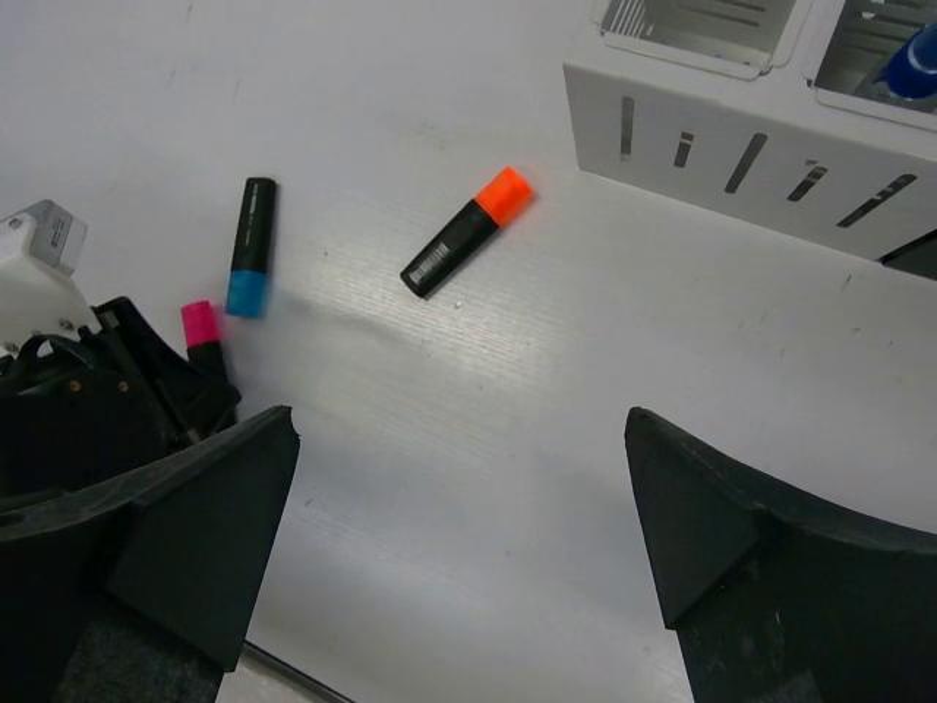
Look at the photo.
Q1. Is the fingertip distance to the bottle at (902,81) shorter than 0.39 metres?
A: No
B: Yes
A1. B: Yes

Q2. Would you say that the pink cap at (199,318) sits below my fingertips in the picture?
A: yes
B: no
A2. B: no

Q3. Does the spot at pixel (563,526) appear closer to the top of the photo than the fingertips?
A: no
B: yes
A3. A: no

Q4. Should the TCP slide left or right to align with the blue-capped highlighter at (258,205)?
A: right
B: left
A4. B: left

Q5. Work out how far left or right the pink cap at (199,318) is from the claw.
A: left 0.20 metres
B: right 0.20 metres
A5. A: left 0.20 metres

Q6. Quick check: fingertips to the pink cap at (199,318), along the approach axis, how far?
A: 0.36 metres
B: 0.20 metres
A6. B: 0.20 metres

